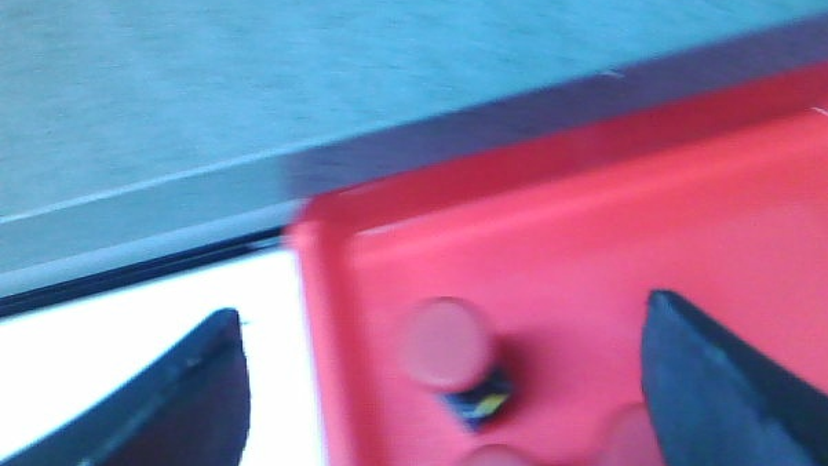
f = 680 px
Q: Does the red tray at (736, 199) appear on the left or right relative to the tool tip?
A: right
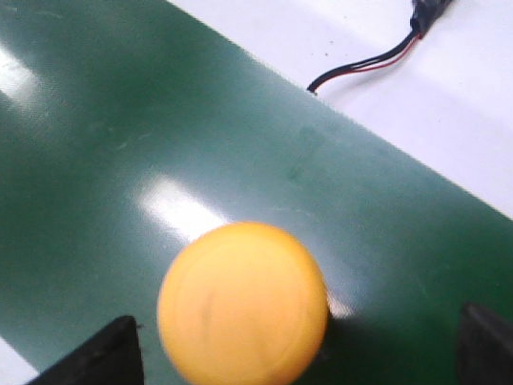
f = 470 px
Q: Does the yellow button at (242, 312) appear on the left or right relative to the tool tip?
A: left
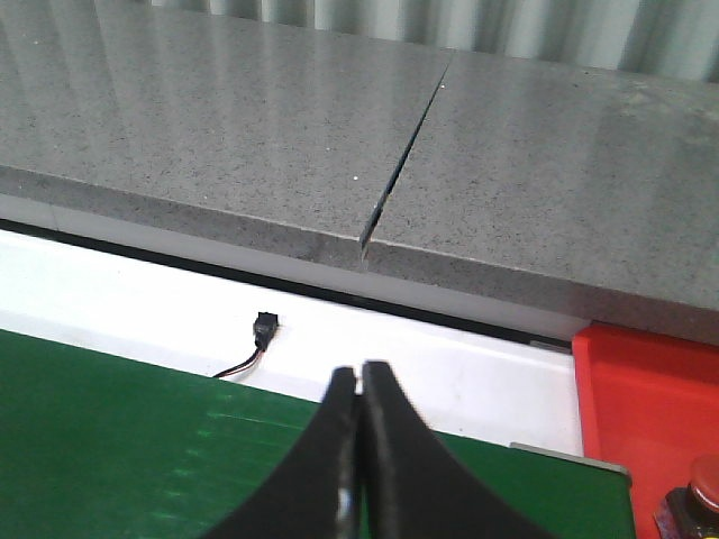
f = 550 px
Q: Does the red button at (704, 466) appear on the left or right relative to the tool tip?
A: right
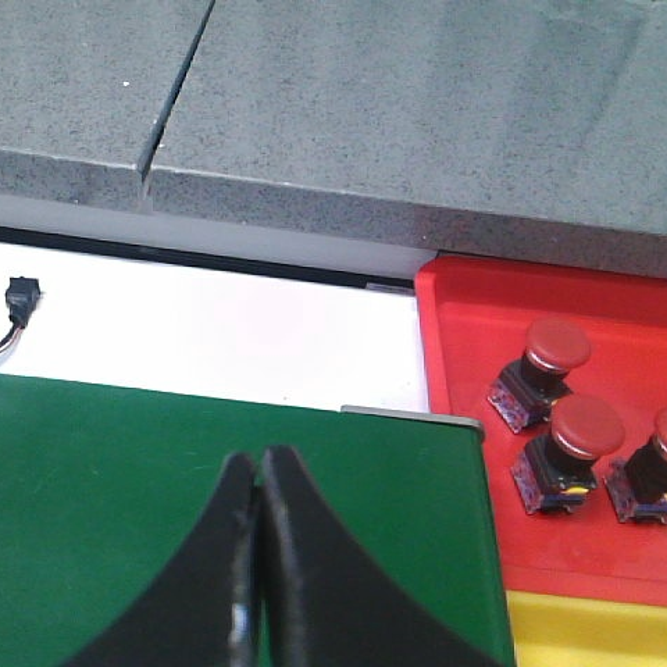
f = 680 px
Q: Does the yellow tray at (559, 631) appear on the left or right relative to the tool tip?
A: right
